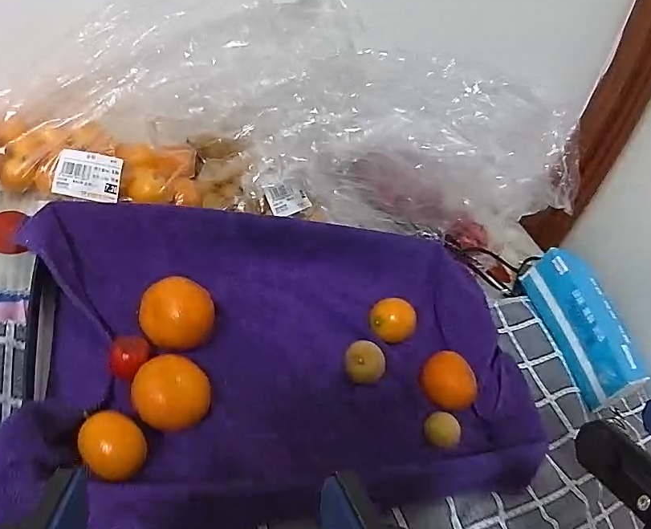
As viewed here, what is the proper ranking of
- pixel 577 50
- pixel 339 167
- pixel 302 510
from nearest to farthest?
pixel 302 510
pixel 339 167
pixel 577 50

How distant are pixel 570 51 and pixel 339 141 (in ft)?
1.365

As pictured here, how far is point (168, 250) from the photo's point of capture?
32.6 centimetres

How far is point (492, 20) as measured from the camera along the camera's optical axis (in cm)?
49.9

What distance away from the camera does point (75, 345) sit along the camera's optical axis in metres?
0.249

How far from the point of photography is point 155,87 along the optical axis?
35.5 cm

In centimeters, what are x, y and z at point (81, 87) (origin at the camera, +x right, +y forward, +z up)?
(-17.2, 32.5, 14.1)

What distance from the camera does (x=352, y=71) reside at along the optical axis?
376 mm

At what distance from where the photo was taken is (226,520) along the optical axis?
0.679 feet

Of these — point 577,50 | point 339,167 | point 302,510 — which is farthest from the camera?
point 577,50

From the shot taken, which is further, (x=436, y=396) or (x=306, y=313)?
(x=306, y=313)

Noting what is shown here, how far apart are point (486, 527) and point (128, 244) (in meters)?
0.303

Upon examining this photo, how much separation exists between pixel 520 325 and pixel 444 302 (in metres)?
0.104

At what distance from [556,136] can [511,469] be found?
0.399m

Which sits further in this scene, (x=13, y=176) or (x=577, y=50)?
(x=577, y=50)

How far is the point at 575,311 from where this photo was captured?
440mm

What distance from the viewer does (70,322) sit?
0.846ft

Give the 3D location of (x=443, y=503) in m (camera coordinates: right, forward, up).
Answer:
(0.080, 0.279, -0.143)

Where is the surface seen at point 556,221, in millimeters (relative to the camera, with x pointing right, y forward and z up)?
(366, 721, 80)

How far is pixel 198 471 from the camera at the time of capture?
0.228 metres

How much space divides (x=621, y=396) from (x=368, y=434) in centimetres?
31.2

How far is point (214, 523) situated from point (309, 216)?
10.51 inches

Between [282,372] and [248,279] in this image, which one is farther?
[248,279]
